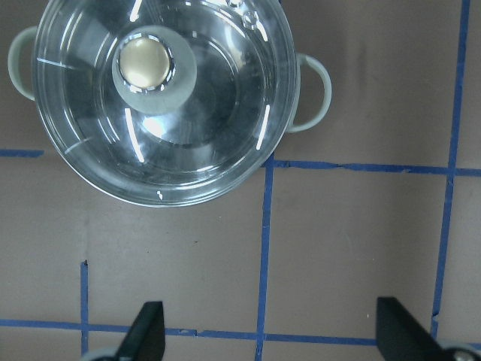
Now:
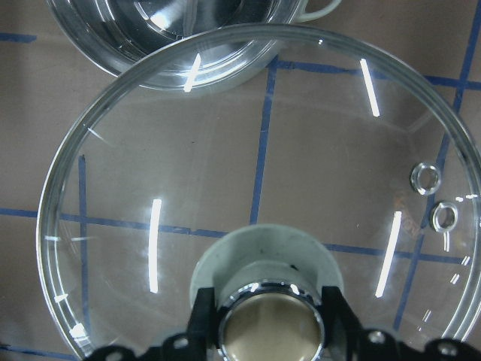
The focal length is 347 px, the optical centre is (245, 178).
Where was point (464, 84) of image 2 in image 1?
[454, 171]
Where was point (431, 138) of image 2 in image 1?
[430, 224]
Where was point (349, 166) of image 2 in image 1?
[353, 256]
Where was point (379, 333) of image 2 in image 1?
on the gripper
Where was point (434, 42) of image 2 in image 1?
[419, 135]
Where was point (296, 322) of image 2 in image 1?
out of view
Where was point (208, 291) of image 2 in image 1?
on the gripper
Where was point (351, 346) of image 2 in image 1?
on the gripper
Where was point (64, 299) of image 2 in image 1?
out of view
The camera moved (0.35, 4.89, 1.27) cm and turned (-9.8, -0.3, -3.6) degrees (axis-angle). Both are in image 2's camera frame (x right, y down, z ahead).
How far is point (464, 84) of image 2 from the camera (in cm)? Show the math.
Same point in image 1: (454, 171)
Lens distortion: small
Corrected for the turn = (454, 171) rotated by (9.8, 0.3, 3.6) degrees = (462, 124)
Disparity in y = 124 − 84 = 40 px
Pixels from centre = 124 − 178 = -54 px
Depth = (focal length × move down − pixels from centre × move ahead) ÷ disparity = (347 × 4.89 − (-54) × 1.27) ÷ 40 = (1696.83 − (-68.58)) ÷ 40 = 1765.41 ÷ 40 = 44.1 cm
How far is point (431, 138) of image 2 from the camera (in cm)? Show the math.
Same point in image 1: (430, 224)
Lens distortion: small
Corrected for the turn = (430, 224) rotated by (9.8, 0.3, 3.6) degrees = (429, 176)
Disparity in y = 176 − 138 = 38 px
Pixels from centre = 176 − 178 = -2 px
Depth = (focal length × move down − pixels from centre × move ahead) ÷ disparity = (347 × 4.89 − (-2) × 1.27) ÷ 38 = (1696.83 − (-2.54)) ÷ 38 = 1699.37 ÷ 38 = 44.7 cm
